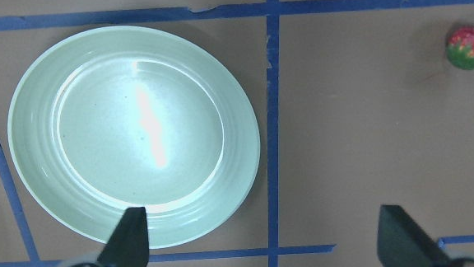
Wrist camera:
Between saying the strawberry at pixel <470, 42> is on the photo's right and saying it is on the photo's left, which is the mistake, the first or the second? The second
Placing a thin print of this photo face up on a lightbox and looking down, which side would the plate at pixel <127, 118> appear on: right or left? Left
